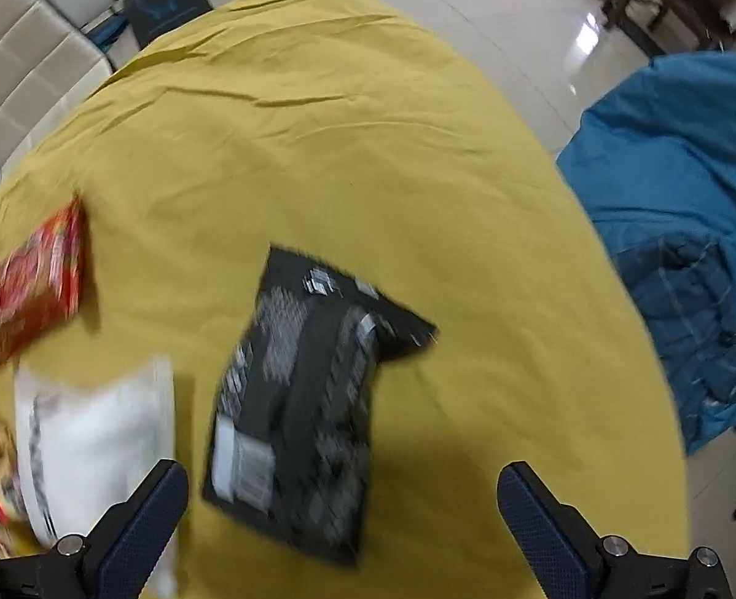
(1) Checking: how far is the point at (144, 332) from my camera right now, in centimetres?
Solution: 16.0 cm
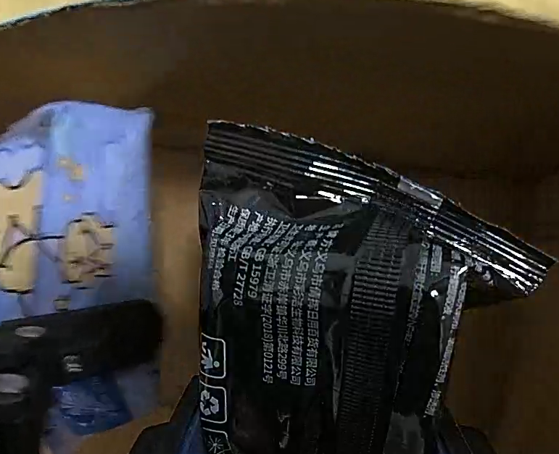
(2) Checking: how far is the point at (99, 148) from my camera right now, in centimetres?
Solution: 10.6 cm
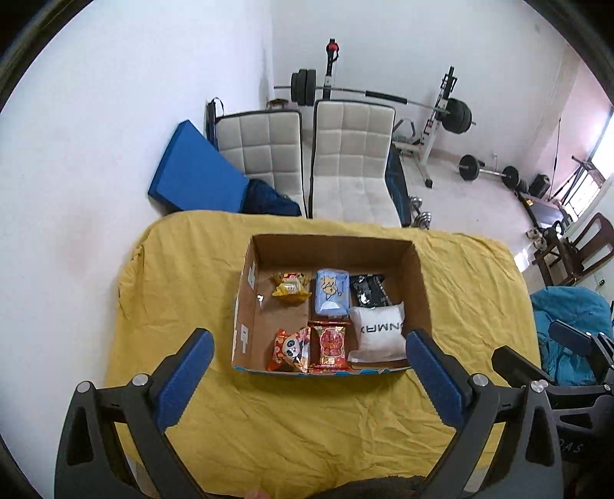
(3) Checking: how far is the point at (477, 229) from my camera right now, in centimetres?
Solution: 164.0 cm
